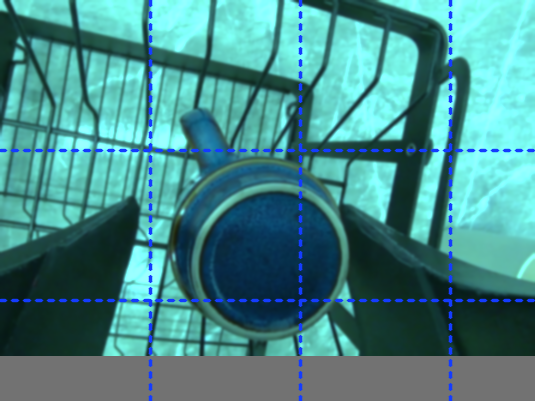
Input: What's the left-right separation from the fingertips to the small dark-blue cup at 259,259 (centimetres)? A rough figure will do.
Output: I'd say 1 cm to the right.
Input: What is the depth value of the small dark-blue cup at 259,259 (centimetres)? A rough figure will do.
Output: The camera is 11 cm from the small dark-blue cup at 259,259.
